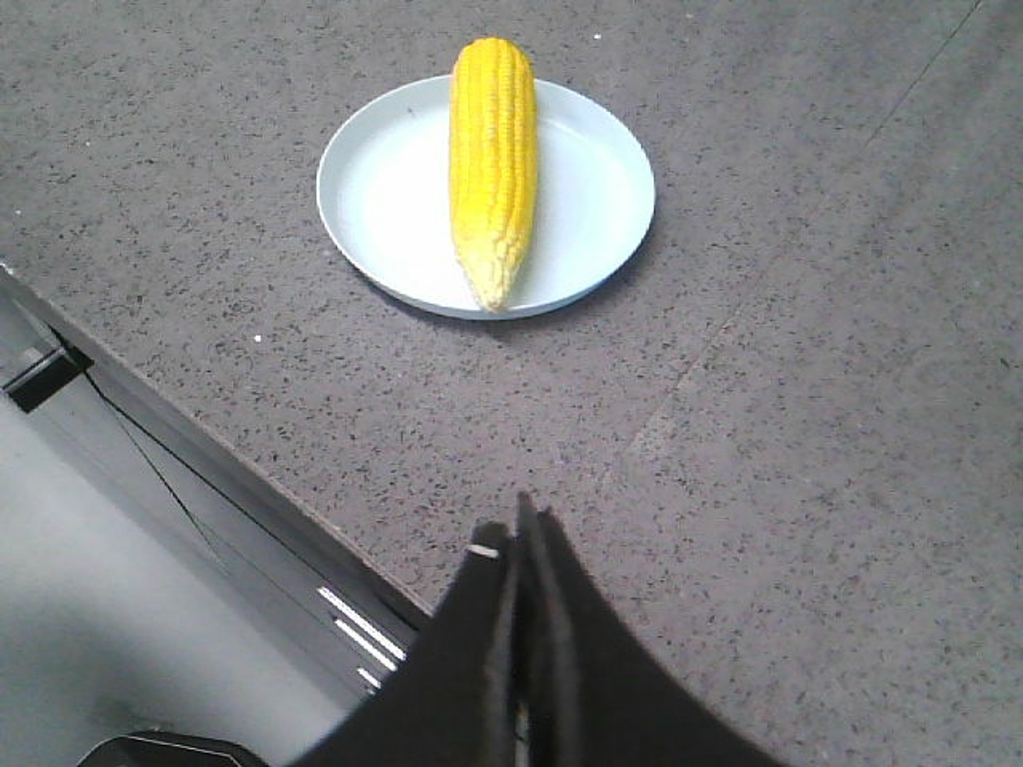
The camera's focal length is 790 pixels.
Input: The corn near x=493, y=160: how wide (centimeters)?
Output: 4.5 cm
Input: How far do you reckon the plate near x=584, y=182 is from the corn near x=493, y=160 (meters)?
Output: 0.078 m
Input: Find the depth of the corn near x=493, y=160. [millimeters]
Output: 396 mm
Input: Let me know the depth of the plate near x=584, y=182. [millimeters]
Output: 455 mm
